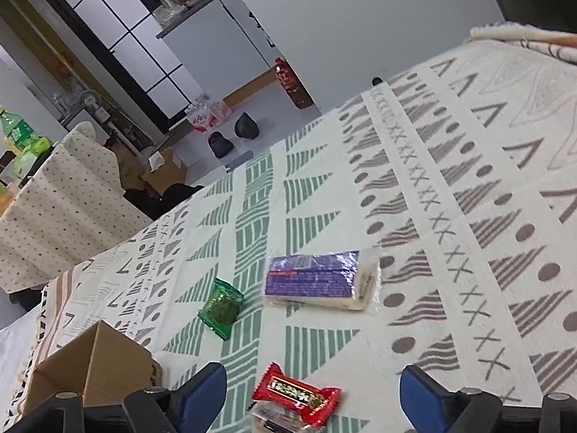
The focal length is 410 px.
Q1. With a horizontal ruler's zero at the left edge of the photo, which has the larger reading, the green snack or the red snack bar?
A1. The red snack bar.

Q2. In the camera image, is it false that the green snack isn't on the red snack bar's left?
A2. Yes.

